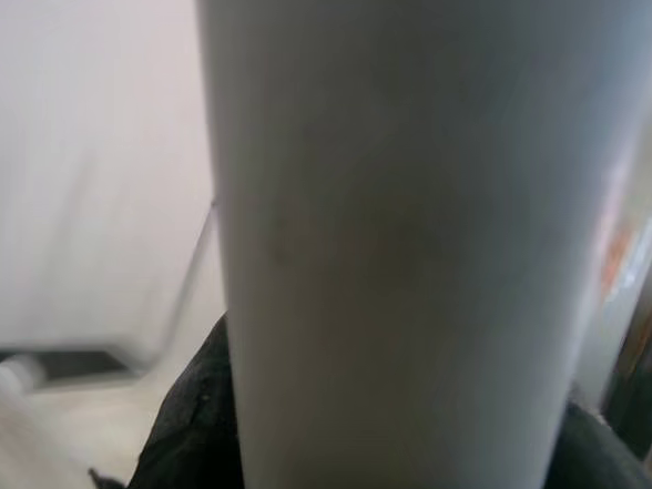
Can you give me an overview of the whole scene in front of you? A plain grey surface, very close to the camera and out of focus, takes up most of the centre. Pale whitish surfaces and a thin dark line are on the left, along with a dark flat shape lower down. Dark forms show on both sides at the bottom, and there is a blurry patch of orange and brown at the right edge.
Looking at this photo, what's the depth of the point @ (396, 250)? ~7.0 cm
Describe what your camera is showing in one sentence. A smooth, blurry grey object fills the middle of the view, with dark shapes at its lower sides and a pale, out-of-focus background behind it.
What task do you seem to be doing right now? You may be holding or reaching for the grey object, but the exact task isn't clear.
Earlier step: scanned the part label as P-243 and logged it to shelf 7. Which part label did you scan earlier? P-243
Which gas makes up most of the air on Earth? Nitrogen
